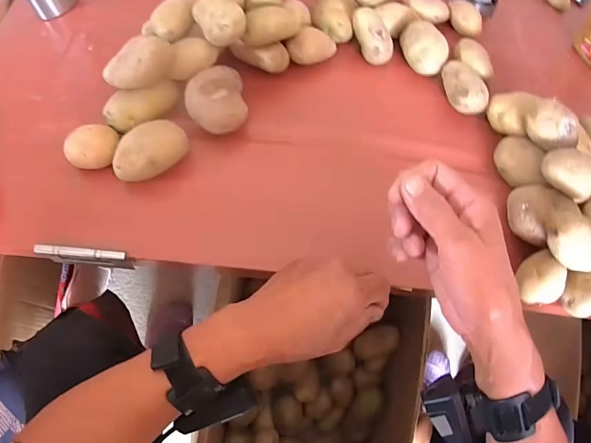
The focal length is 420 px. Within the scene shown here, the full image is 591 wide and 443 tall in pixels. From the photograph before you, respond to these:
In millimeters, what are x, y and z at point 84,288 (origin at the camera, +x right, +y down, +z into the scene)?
(-398, 120, 720)

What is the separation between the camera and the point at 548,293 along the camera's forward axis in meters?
0.37

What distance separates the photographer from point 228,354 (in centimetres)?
28.2

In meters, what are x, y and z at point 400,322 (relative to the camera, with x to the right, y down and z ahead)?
(0.166, 0.150, 0.630)

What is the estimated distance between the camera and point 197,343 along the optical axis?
0.28m

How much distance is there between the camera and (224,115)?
0.40 m

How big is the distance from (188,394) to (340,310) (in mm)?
124

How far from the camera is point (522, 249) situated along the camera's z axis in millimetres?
410

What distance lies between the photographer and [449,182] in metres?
0.27

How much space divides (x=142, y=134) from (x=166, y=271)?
17.37 inches

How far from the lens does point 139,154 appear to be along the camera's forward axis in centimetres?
37.8

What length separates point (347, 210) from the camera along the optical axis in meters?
0.41

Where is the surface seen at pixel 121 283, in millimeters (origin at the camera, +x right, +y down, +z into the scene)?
(-343, 118, 778)

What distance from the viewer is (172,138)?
0.39m
